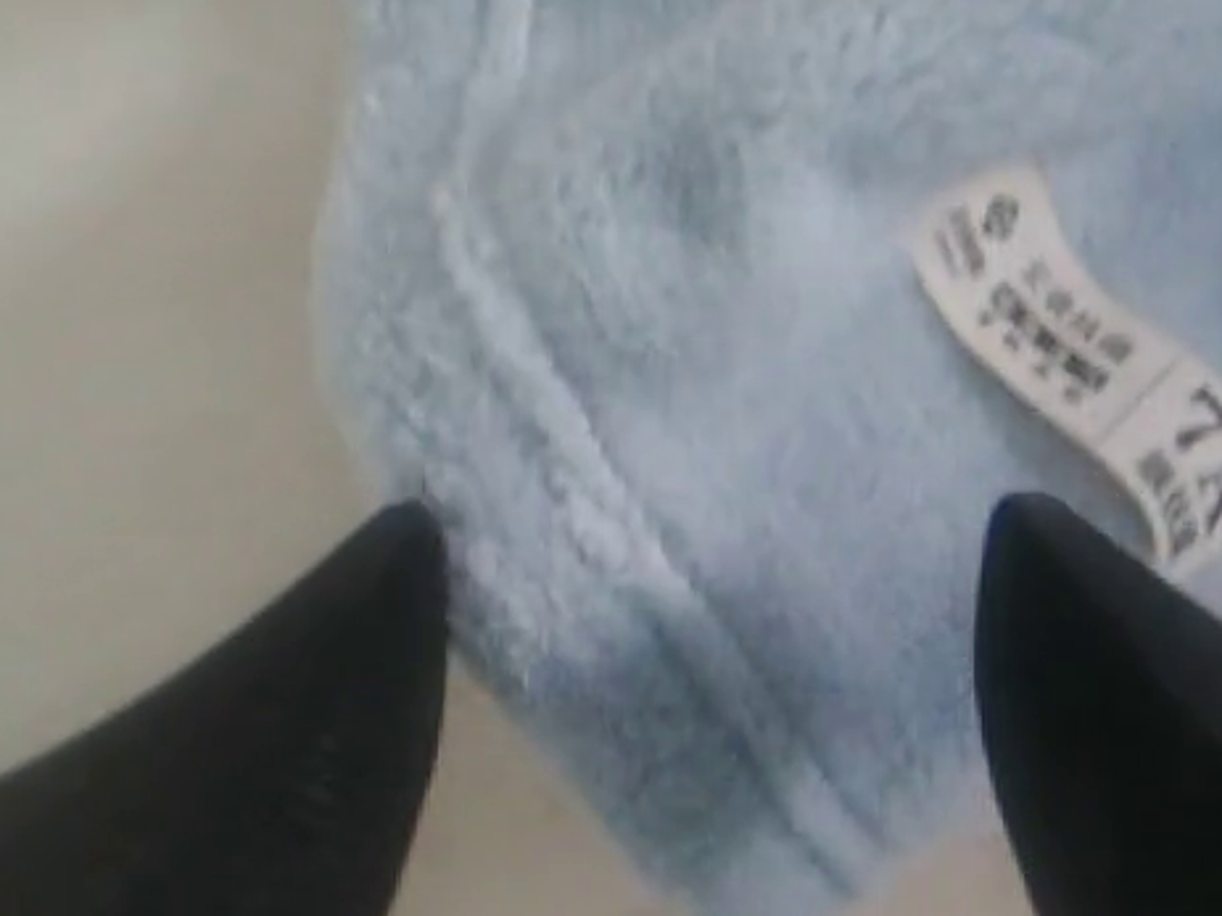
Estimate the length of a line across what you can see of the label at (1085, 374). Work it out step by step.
Physical size ≈ 1.9 cm
Edges: (1041, 413), (1144, 323)
Apparent size = √((1144 - 1041)² + (413 - 323)²) = 137 px
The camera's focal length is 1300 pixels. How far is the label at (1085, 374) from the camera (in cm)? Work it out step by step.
Depth = focal length · physical size / apparent size = 1300 · 1.9 / 137 = 18.0 cm
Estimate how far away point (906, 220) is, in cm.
16.6
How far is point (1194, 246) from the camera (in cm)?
17.3
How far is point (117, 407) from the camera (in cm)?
16.9
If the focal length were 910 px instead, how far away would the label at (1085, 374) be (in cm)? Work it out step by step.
Depth = focal length · physical size / apparent size = 910 · 1.9 / 137 = 12.6 cm
